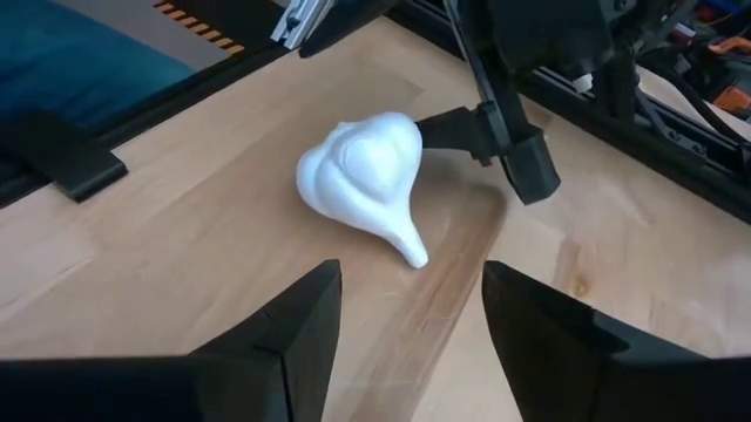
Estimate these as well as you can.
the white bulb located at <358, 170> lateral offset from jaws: 1.8 centimetres to the left.
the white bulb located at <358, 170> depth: 15.4 centimetres.
